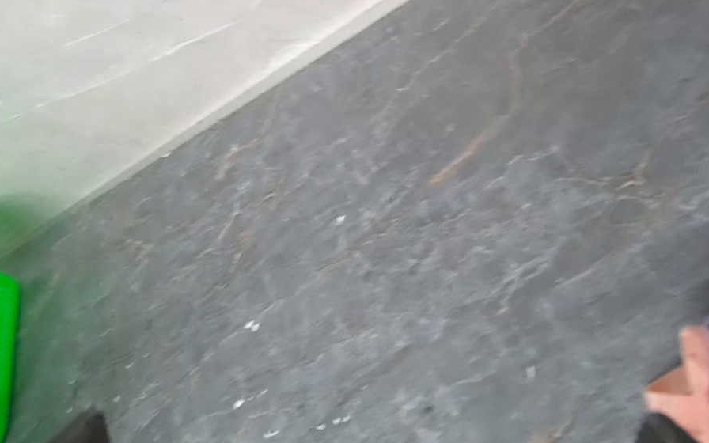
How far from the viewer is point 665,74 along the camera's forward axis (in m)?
0.31

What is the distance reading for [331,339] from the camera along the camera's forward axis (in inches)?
15.80

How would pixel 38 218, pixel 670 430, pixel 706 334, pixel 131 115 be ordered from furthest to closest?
pixel 38 218
pixel 131 115
pixel 706 334
pixel 670 430

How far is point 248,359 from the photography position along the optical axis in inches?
17.38

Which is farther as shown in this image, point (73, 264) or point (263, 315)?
point (73, 264)

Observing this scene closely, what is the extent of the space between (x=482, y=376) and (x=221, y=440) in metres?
0.21

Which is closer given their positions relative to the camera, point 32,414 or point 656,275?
point 656,275

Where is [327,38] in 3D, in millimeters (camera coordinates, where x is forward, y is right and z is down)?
(497, -27, -168)

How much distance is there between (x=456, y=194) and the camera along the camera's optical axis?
0.37 metres

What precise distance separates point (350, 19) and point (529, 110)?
22.5 centimetres

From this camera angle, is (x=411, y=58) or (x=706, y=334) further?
(x=411, y=58)

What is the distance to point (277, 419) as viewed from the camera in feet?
1.34

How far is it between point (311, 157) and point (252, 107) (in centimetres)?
10.9

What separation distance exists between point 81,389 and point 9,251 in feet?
0.93

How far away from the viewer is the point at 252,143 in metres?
0.51

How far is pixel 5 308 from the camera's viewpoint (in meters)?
0.64

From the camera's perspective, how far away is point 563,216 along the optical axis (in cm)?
32.4

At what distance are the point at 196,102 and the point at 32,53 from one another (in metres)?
0.15

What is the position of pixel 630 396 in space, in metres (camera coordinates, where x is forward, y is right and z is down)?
(0.283, 0.142, 0.082)

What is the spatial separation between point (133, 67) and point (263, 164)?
6.49 inches

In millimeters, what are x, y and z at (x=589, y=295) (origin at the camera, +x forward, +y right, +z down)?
(306, 133, 37)

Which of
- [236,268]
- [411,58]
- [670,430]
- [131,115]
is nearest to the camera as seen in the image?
[670,430]

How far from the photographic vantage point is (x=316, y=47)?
504 millimetres
